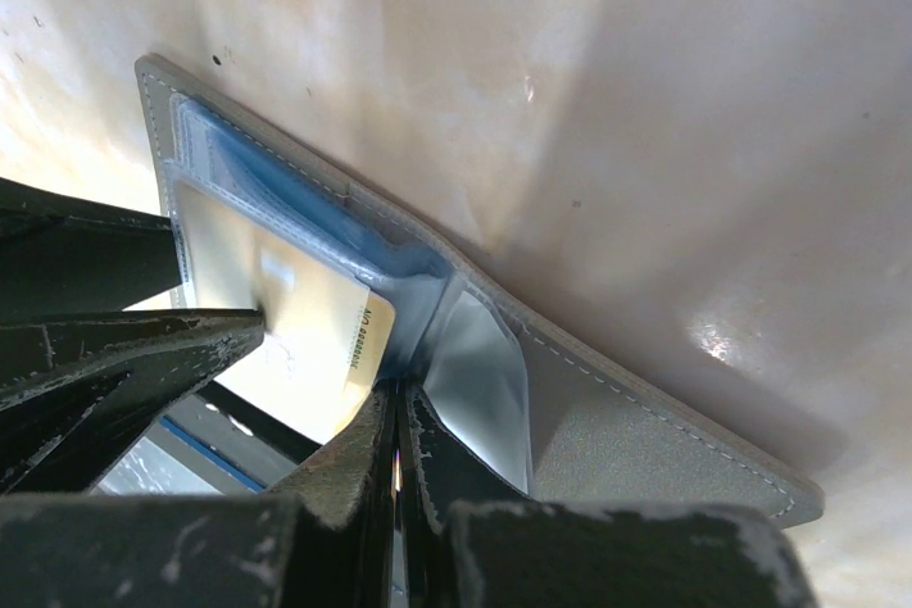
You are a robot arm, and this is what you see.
Operator: Determine the axial distance between the fingertips and the gold credit card @ (x=305, y=377).
Robot: roughly 0.9 centimeters
Operator: How far left or right should I steer the arm to line up with the gold credit card @ (x=305, y=377)?
Robot: left by 2.7 centimeters
Operator: What's the distance between the gripper's fingertips and the card holder @ (x=574, y=429)?
Robot: roughly 5.1 centimeters
